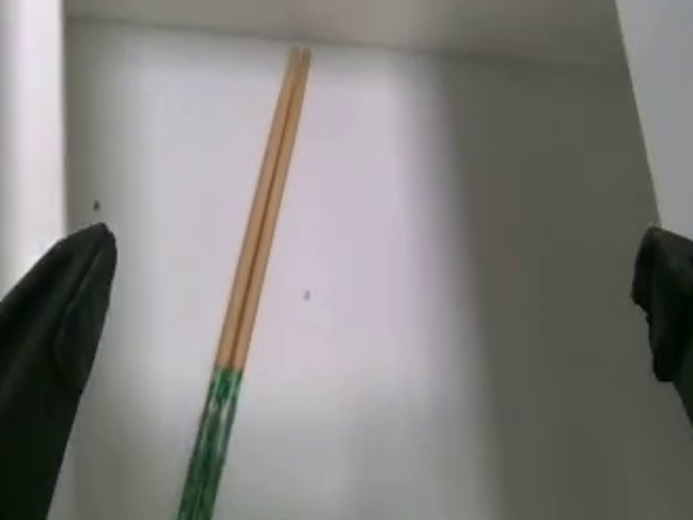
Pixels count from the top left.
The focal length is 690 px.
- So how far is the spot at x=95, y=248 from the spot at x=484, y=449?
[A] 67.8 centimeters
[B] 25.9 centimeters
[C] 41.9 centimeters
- B
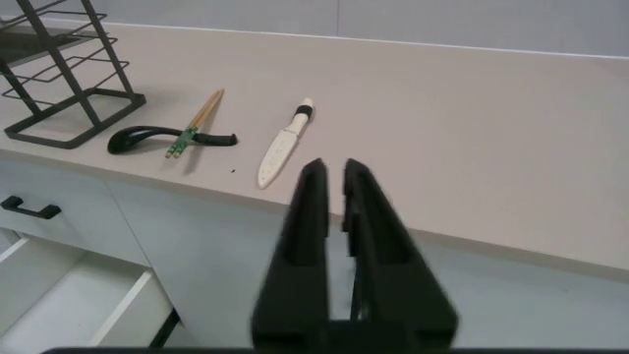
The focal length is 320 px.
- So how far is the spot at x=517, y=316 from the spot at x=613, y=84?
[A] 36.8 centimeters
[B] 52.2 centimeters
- B
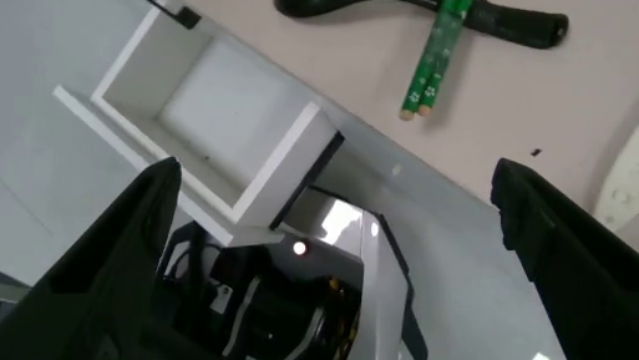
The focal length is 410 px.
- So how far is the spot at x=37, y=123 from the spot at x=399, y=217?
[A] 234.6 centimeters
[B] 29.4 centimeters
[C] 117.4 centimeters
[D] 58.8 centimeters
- C
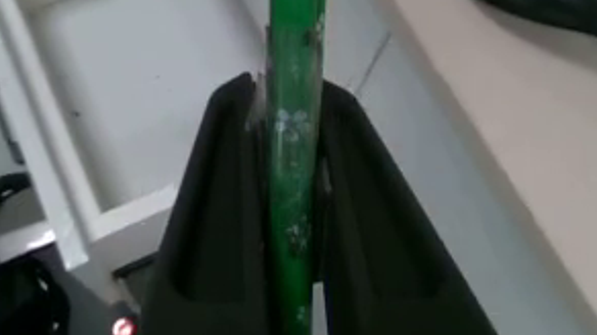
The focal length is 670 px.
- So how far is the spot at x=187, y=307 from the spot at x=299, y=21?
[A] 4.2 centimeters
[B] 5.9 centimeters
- A
